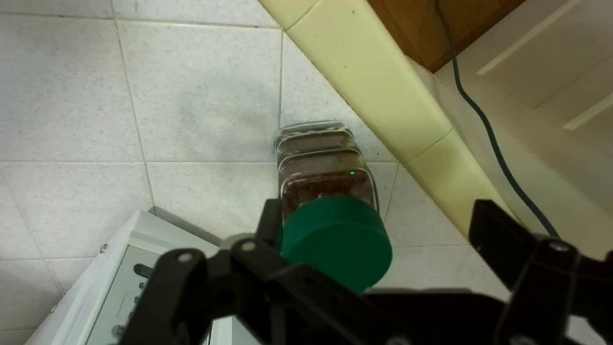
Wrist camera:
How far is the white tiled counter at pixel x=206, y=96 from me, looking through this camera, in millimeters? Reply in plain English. The camera is separated from the white tiled counter at pixel x=206, y=96 by 258 mm.
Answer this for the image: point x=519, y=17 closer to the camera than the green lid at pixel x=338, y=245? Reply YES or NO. NO
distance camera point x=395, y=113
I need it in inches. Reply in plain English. Point x=395, y=113 sits 11.0 in from the camera.
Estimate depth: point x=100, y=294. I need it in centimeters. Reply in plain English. The camera sees point x=100, y=294 at a depth of 21.5 cm.
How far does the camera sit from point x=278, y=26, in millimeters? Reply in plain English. The depth of point x=278, y=26 is 237 mm.
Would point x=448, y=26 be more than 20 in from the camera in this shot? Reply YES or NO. YES
